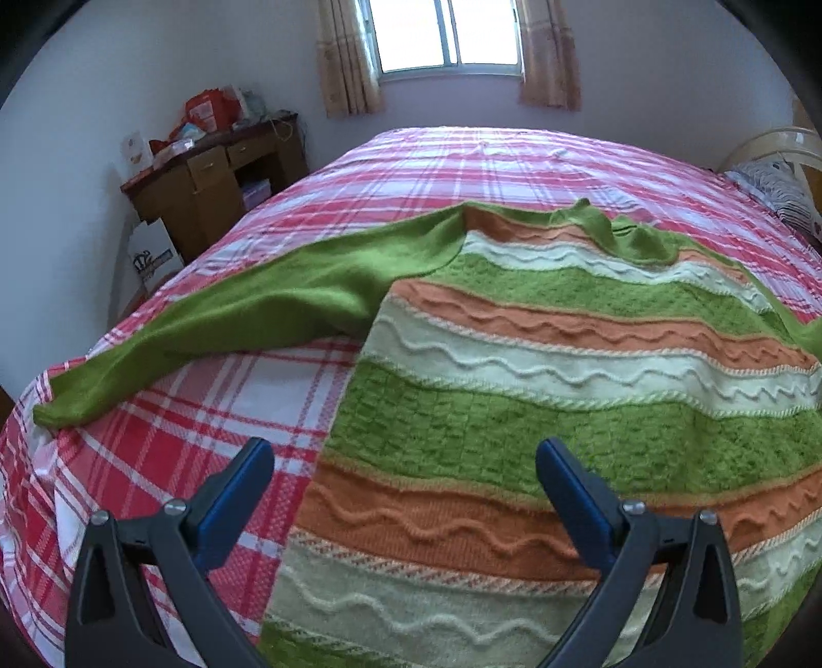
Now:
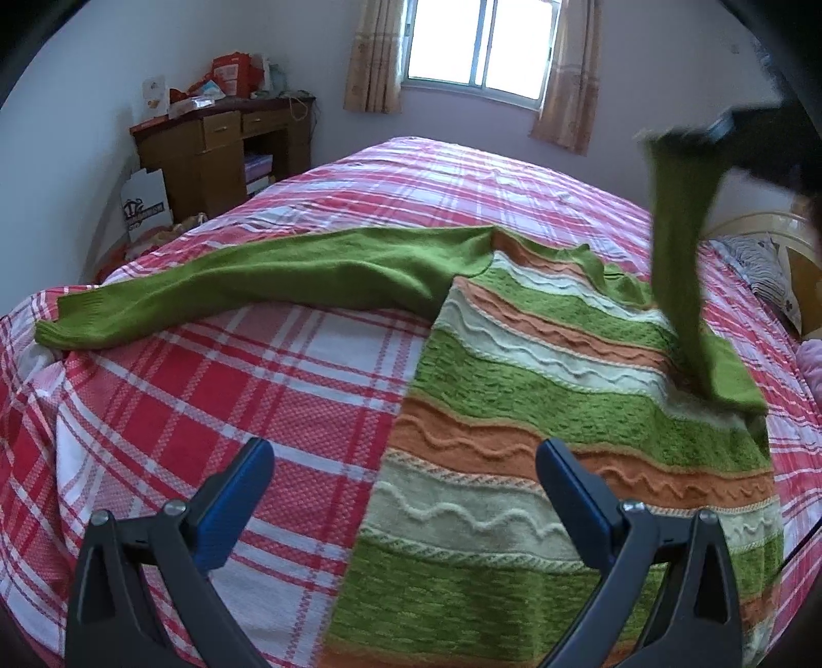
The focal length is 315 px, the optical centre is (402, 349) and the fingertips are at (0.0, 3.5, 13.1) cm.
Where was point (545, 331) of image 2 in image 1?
[531, 326]
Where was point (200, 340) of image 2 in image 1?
[149, 407]
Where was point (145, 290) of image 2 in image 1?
[112, 360]
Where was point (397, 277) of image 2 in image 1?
[323, 299]
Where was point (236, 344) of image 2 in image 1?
[176, 407]
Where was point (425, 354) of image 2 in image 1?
[344, 398]
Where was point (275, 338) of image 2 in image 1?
[207, 396]
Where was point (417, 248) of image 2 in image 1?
[369, 253]
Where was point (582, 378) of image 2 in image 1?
[583, 388]
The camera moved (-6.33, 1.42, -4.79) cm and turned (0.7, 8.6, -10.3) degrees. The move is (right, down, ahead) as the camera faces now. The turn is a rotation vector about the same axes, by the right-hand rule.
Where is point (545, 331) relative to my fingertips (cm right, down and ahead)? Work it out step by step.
Match in image 1: (531, 326)
Lens distortion: too large to triangulate
Depth by eye ~ 22.5 cm
Right of the camera ~ 11.1 cm
Down from the camera ~ -1.4 cm
Offset = (right, down, depth) - fingertips = (11.1, -1.4, 22.5) - (0.0, 3.5, 13.1) = (11.1, -4.9, 9.4) cm
If I closed now, would that point be between the fingertips? no
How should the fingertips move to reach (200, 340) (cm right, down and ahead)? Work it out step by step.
Match in image 1: (149, 407)
Lens distortion: too large to triangulate
Depth by eye ~ 18.2 cm
Right of the camera ~ -13.6 cm
Down from the camera ~ -0.6 cm
Offset = (right, down, depth) - fingertips = (-13.6, -0.6, 18.2) - (0.0, 3.5, 13.1) = (-13.6, -4.1, 5.1) cm
If I closed now, would that point be between the fingertips? no
